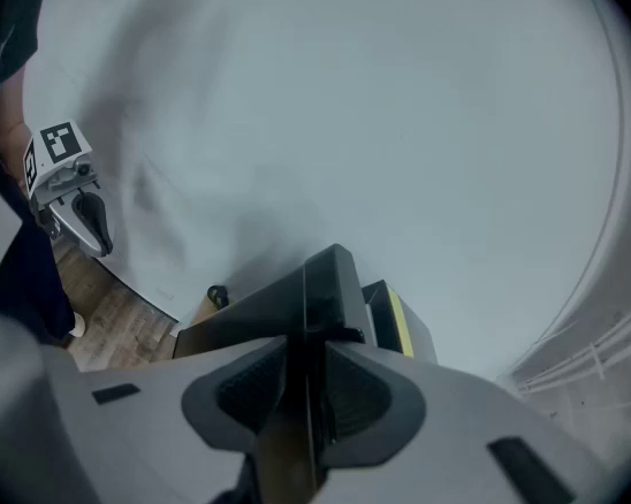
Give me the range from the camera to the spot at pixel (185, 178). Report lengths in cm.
31.2 centimeters
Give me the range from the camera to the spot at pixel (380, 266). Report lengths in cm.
42.8 centimeters
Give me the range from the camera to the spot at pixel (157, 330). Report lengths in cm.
72.2 centimeters
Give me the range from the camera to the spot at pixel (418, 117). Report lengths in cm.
21.7 centimeters
